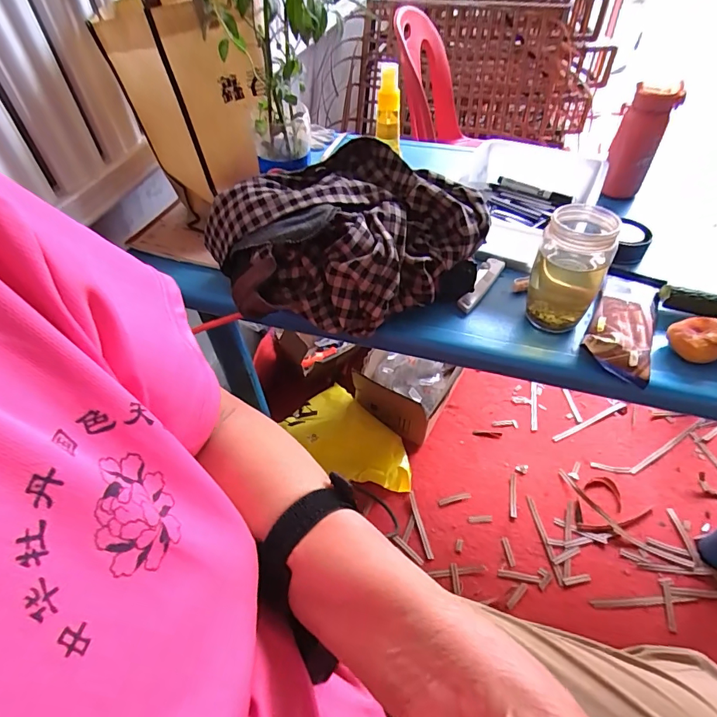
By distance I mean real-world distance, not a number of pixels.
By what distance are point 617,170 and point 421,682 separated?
0.788 m

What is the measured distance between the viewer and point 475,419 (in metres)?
1.018

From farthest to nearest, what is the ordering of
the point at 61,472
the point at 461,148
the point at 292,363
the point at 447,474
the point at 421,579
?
the point at 292,363, the point at 447,474, the point at 461,148, the point at 421,579, the point at 61,472

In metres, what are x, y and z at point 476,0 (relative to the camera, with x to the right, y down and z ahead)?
(0.283, -0.857, 1.059)

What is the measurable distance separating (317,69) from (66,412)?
4.237ft

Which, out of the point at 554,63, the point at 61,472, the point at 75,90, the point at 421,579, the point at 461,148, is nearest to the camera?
the point at 61,472

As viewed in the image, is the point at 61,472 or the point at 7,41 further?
the point at 7,41

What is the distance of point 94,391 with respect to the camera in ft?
0.589

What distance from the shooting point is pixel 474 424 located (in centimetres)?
101.1

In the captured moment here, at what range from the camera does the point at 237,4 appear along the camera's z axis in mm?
434

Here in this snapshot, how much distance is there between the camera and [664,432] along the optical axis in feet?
3.243

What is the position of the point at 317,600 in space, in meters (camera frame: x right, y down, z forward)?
(-0.022, 0.129, 0.238)

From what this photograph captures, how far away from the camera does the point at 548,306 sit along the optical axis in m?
0.551

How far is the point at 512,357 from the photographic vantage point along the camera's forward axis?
0.522 meters

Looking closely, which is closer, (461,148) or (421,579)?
(421,579)

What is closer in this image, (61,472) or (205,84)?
(61,472)

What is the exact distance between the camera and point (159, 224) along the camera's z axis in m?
0.682

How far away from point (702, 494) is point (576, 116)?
1.292m

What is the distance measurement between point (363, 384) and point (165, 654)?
0.718 metres

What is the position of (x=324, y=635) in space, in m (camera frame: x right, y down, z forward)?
(-0.018, 0.149, 0.239)

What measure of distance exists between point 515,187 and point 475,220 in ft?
0.937

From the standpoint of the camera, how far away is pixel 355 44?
112.0cm

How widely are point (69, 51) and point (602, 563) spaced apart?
113.2 centimetres
